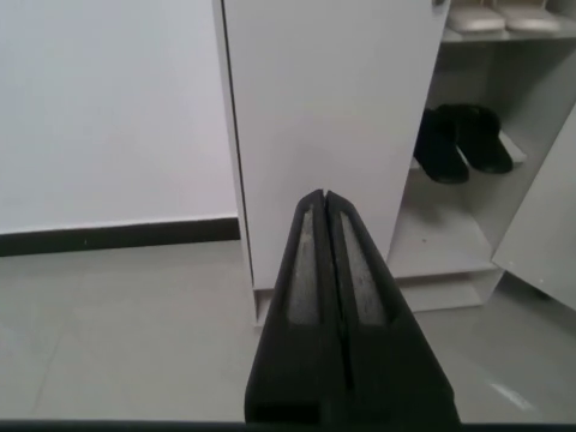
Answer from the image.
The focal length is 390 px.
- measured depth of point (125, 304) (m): 0.828
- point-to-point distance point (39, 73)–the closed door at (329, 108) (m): 0.517
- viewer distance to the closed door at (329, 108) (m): 0.464
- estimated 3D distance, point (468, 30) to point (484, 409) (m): 0.611
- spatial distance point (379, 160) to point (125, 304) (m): 0.610
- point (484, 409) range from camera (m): 0.677
